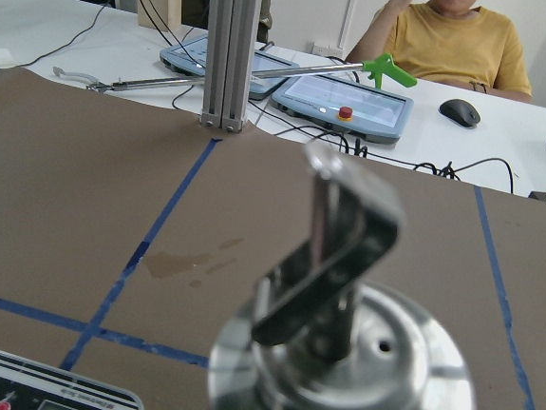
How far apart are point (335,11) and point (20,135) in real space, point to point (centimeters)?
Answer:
213.1
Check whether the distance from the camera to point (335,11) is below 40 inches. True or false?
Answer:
False
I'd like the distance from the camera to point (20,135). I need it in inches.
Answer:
23.4
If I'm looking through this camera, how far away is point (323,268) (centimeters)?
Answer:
17.0
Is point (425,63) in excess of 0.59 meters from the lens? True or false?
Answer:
True
